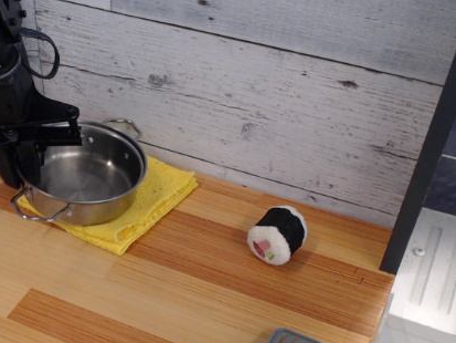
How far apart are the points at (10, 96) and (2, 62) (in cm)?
2.7
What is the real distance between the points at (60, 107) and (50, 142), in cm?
2.8
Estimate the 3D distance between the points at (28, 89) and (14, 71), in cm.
4.5
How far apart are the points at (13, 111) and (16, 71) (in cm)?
3.2
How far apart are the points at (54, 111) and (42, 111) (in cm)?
0.9
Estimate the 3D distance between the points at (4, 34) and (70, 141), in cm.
9.1
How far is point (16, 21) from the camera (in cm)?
42.7
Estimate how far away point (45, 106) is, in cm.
47.8
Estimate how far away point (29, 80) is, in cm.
48.5
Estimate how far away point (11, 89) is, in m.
0.446
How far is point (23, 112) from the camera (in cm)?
47.1
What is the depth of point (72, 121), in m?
0.477
